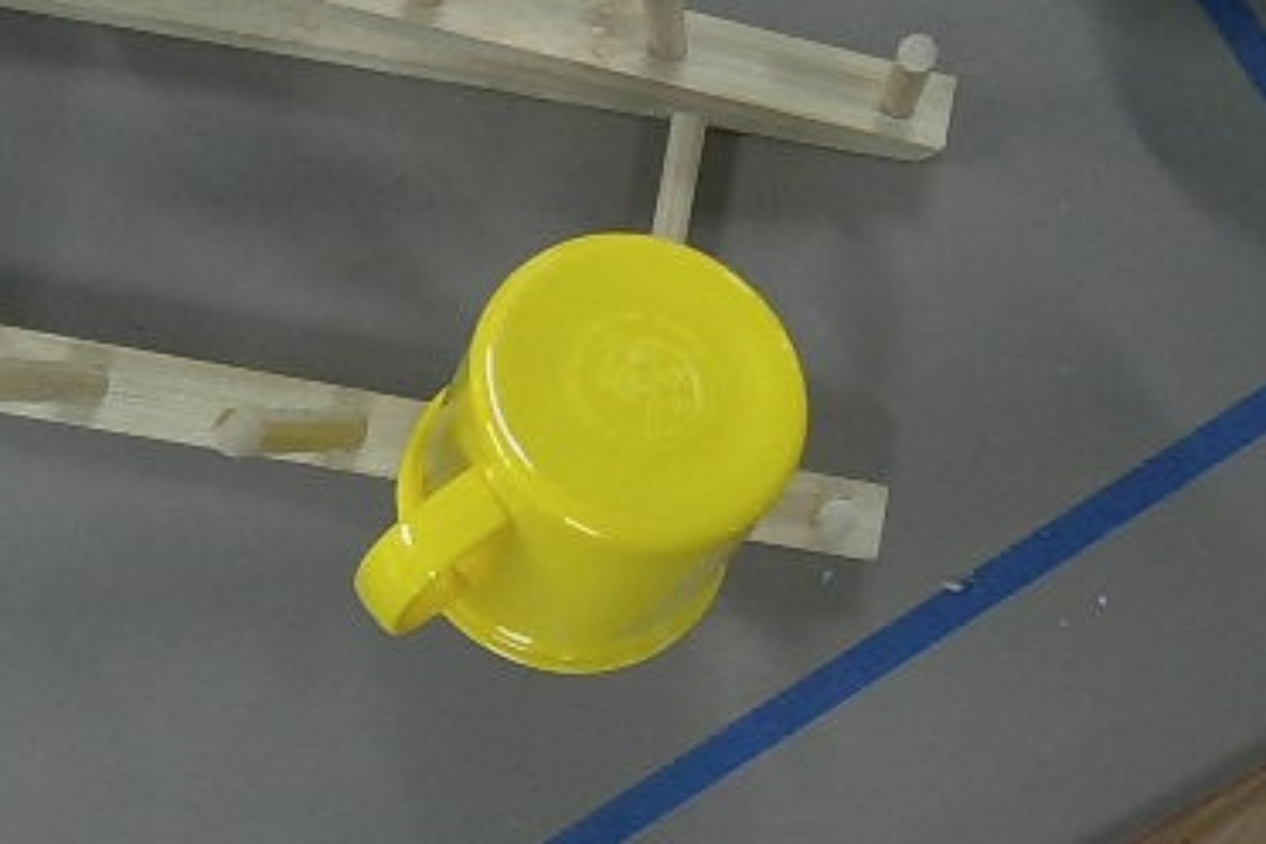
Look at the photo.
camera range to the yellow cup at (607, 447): 288 millimetres
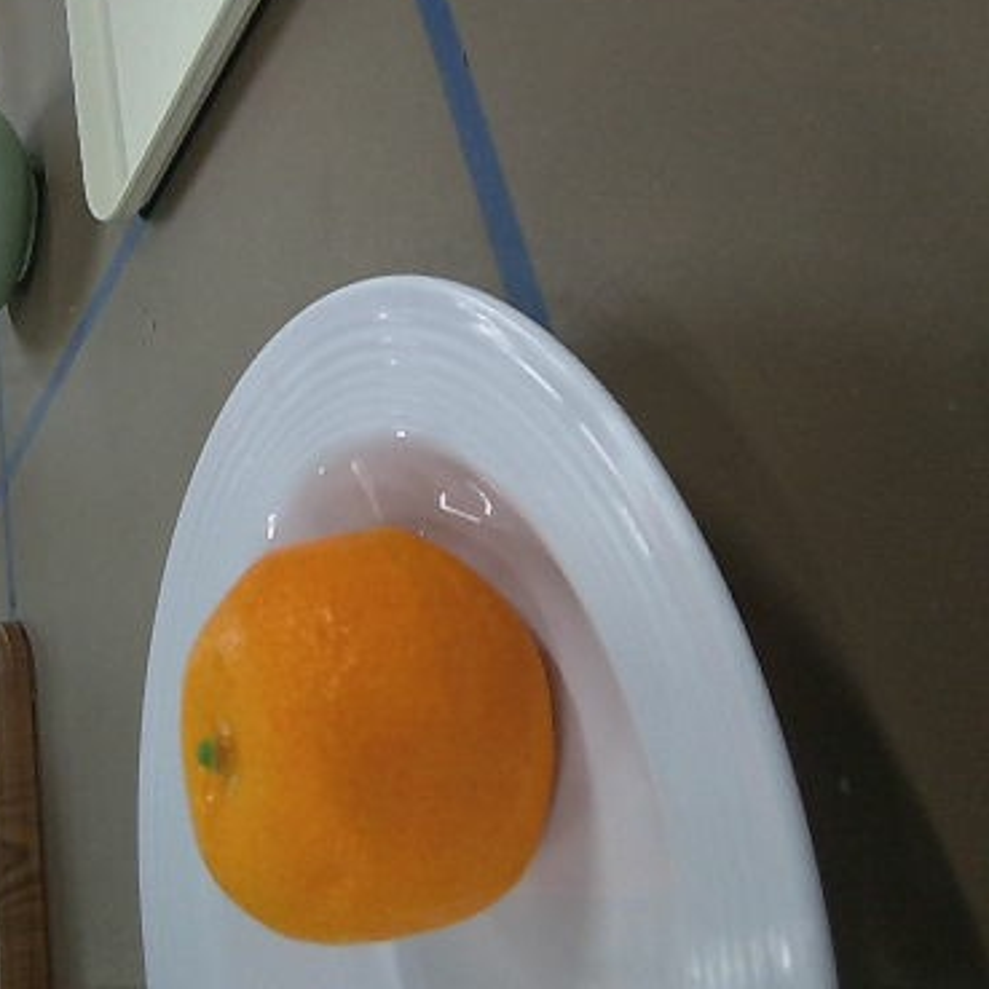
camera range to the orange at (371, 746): 201 millimetres
